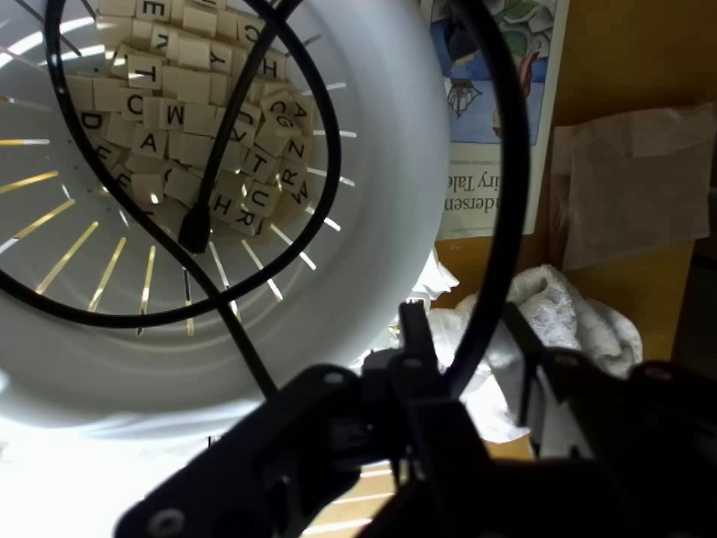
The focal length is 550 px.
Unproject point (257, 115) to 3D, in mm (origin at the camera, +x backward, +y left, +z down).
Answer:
(-350, 64, -98)

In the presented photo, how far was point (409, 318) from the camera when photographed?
15.4cm

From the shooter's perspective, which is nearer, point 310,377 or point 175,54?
point 310,377

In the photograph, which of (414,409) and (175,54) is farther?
(175,54)

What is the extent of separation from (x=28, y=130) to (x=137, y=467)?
0.254m

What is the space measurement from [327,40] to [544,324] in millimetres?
284

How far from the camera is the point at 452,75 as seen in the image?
39.1 cm

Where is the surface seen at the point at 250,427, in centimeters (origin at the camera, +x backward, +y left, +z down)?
(-10.3, 2.0, 3.0)

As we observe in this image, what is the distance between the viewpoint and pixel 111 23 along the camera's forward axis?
1.042 feet

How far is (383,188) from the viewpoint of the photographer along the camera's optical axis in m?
0.293

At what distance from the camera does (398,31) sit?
0.247 m

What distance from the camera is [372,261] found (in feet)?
0.967

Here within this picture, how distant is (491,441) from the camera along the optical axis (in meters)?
0.480

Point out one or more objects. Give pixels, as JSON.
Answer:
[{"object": "black cable", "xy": [515, 158]}]

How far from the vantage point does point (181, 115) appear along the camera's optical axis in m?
0.344

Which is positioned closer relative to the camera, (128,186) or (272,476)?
(272,476)

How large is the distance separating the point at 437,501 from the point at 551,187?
1.385 feet
